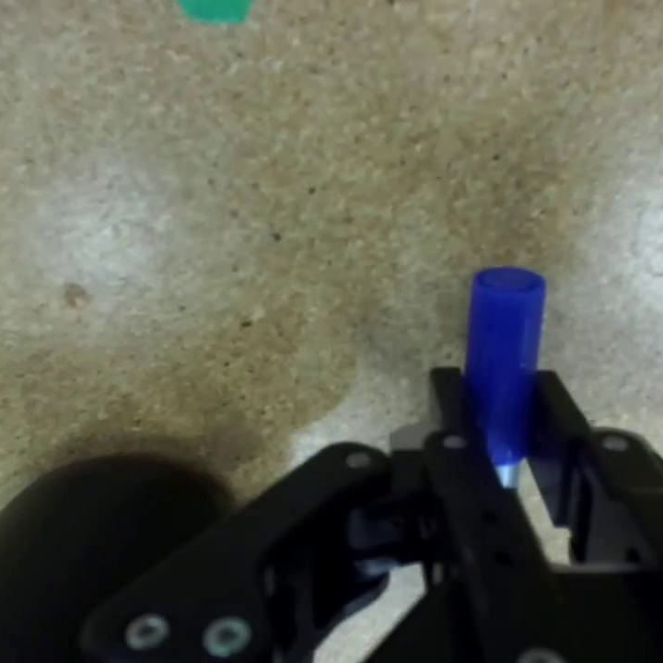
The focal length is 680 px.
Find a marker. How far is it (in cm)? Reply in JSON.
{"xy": [506, 309], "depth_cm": 14.8}
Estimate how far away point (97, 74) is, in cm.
15.2
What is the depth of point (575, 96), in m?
0.150
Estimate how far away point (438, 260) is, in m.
0.171
